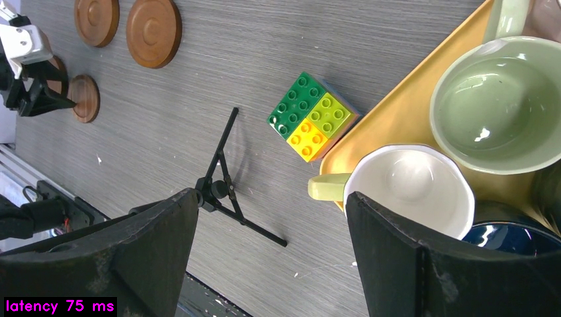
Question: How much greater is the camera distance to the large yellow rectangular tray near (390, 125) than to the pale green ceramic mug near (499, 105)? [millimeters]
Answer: 47 mm

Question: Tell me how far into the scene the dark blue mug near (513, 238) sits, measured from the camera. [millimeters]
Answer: 257 mm

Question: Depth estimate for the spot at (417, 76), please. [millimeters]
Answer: 279 mm

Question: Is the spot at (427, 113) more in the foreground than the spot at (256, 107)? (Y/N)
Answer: Y

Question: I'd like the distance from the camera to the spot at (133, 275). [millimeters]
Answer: 83 mm

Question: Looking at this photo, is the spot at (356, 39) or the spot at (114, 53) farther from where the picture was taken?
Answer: the spot at (114, 53)

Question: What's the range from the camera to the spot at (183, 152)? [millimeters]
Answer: 436 mm

